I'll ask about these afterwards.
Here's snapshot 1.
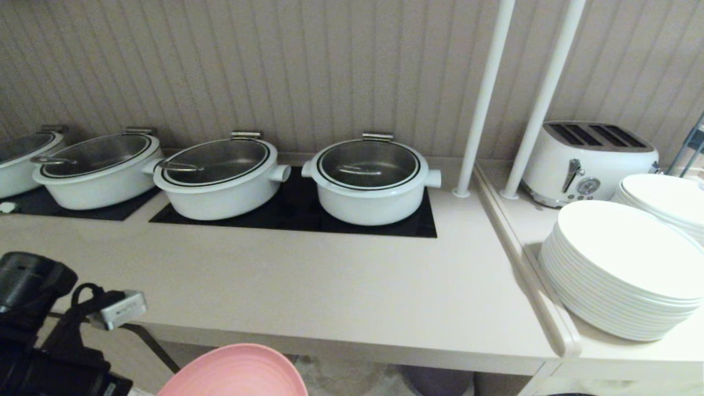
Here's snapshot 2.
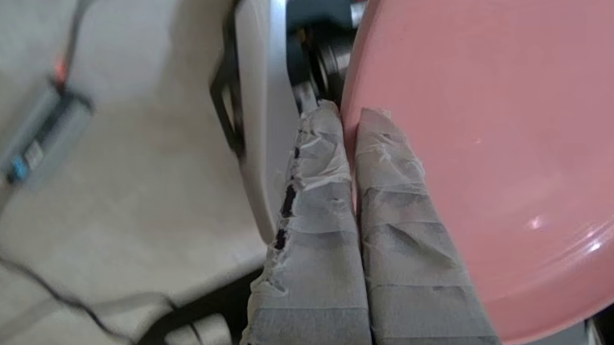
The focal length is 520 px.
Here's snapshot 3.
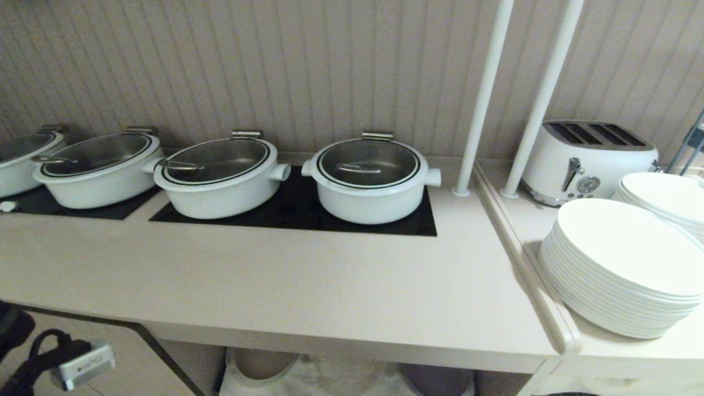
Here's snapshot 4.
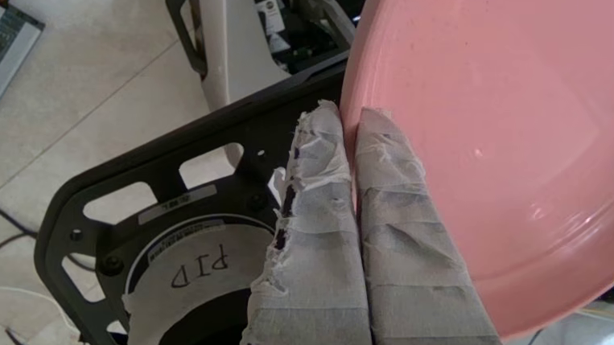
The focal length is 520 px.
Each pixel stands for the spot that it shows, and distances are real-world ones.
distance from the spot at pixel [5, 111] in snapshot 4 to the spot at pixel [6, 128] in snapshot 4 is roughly 4 cm
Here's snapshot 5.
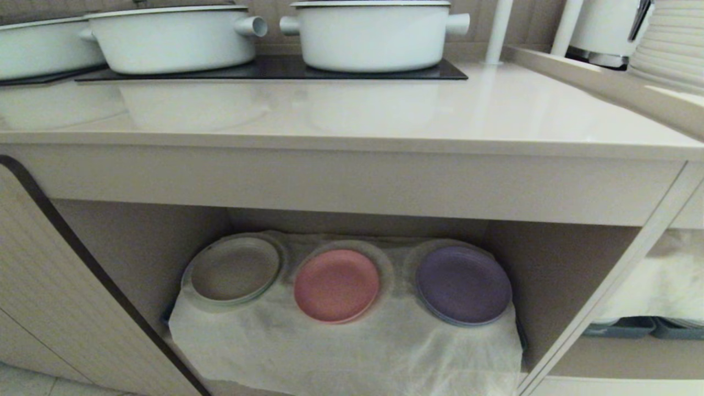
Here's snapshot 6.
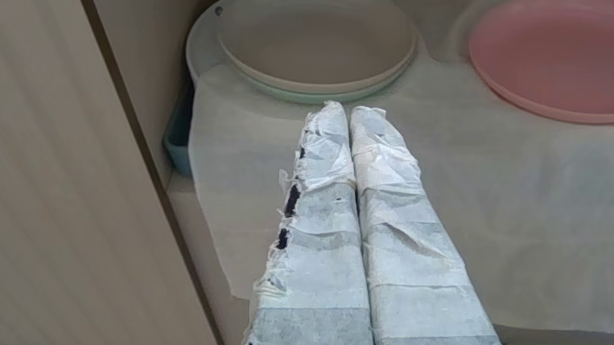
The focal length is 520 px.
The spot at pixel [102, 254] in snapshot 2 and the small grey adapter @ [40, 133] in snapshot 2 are 33 cm apart.
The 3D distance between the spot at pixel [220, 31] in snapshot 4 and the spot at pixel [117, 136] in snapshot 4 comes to 42 cm.
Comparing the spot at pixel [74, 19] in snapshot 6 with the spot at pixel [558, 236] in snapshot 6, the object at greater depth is the spot at pixel [558, 236] in snapshot 6.
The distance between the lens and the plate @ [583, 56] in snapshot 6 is 49 cm.
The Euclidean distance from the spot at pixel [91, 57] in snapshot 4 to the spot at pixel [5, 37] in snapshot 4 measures 16 cm.
